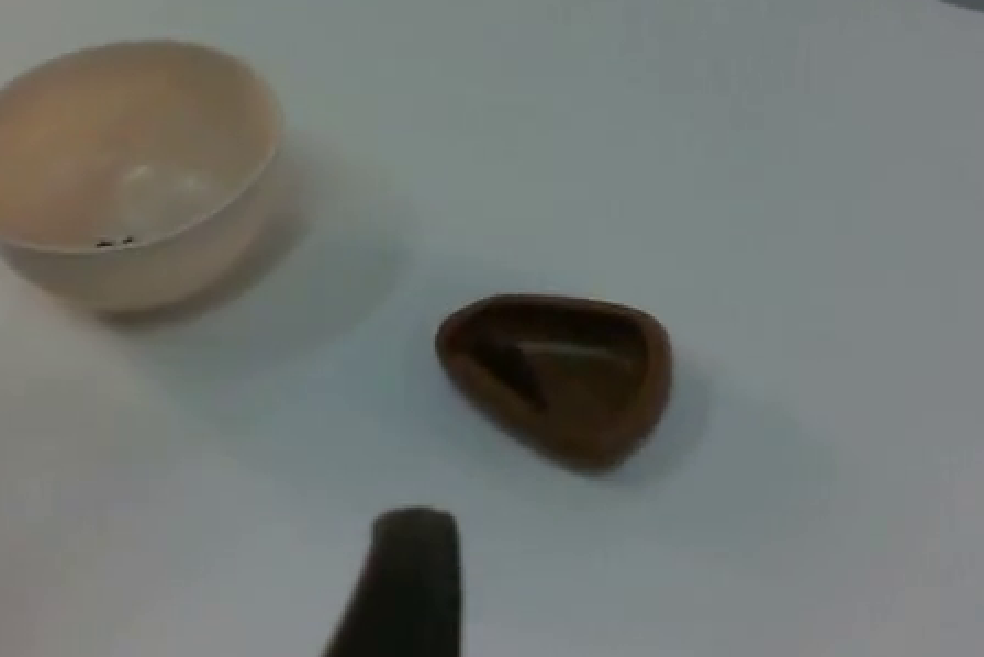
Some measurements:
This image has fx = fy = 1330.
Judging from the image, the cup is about 94 mm long.
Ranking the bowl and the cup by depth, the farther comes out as the bowl.
